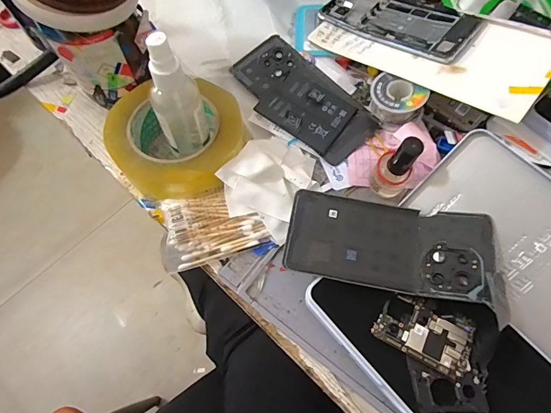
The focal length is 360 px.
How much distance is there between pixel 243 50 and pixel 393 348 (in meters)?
0.328

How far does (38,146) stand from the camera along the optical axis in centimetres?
125.6

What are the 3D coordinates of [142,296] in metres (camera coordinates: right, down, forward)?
(-0.381, 0.258, 1.047)

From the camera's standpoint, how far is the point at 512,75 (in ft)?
1.062

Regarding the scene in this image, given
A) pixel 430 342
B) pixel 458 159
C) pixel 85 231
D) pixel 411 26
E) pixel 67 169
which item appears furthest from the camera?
pixel 67 169

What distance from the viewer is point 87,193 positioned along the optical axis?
45.44 inches

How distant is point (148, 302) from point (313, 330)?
0.865 meters

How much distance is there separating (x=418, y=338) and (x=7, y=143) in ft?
4.735

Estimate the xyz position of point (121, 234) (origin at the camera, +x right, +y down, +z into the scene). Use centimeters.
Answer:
(-47.2, 8.5, 112.0)

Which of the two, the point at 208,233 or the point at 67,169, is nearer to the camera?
the point at 208,233

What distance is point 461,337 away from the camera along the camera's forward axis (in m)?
0.262

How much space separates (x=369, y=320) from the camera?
0.272 meters

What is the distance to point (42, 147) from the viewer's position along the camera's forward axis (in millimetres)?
1255

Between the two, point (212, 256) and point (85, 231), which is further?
point (85, 231)

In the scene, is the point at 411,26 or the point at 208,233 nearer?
the point at 208,233

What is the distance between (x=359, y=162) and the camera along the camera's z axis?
348mm

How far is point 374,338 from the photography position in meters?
0.267

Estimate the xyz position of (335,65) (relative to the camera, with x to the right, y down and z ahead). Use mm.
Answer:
(66, -157, 397)

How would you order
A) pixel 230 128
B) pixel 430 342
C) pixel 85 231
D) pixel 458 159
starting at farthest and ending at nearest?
pixel 85 231 > pixel 230 128 > pixel 458 159 > pixel 430 342

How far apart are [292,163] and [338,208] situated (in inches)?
2.66

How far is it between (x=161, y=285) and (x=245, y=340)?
2.237ft

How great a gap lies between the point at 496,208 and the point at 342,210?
12.1 centimetres

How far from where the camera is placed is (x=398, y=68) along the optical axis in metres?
0.359
